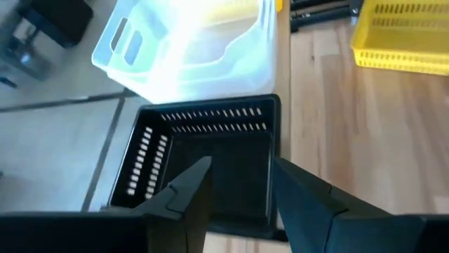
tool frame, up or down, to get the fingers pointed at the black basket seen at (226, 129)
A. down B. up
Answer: A. down
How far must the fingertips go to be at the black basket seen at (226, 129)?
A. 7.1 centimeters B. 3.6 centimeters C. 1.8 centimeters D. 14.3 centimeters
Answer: D. 14.3 centimeters
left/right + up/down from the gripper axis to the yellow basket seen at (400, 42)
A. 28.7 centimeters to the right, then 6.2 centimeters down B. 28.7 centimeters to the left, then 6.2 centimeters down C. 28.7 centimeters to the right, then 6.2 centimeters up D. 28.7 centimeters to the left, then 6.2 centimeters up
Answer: C. 28.7 centimeters to the right, then 6.2 centimeters up
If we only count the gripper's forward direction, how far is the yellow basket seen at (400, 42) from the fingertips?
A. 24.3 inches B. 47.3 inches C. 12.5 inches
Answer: C. 12.5 inches
